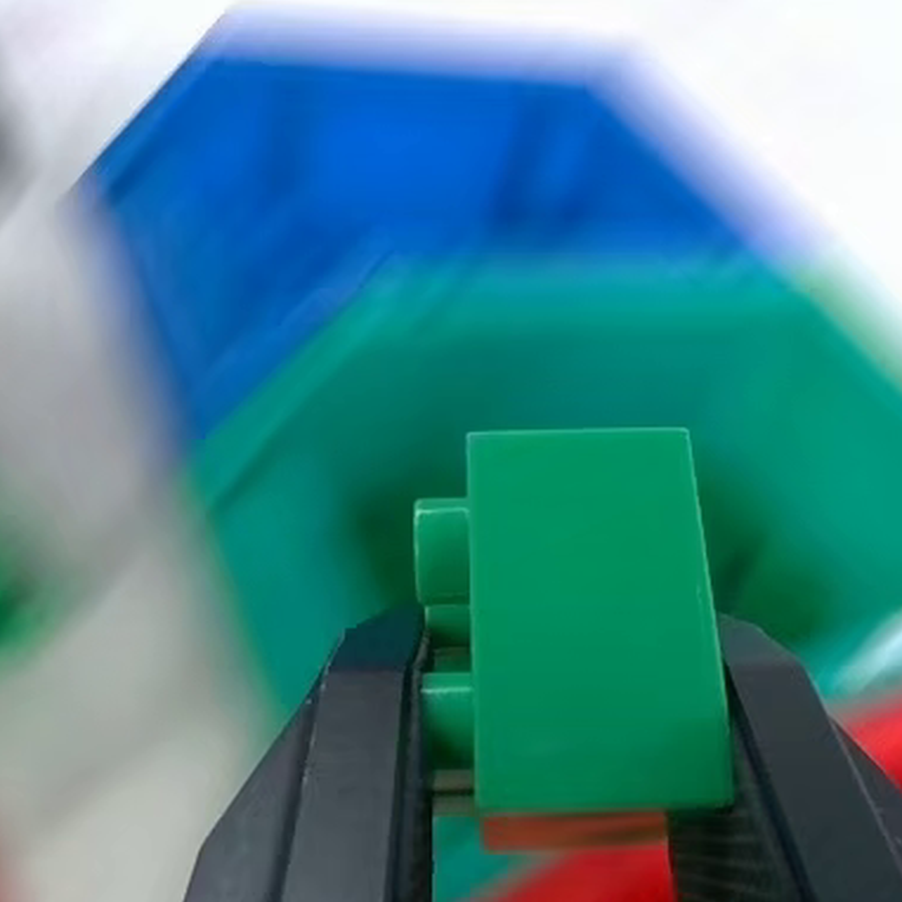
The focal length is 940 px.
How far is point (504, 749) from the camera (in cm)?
7.2
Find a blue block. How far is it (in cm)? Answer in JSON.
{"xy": [279, 168], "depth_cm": 27.2}
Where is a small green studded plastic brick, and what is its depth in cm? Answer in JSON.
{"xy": [598, 704], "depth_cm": 7.2}
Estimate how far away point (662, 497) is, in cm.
7.9
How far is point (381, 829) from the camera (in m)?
0.06
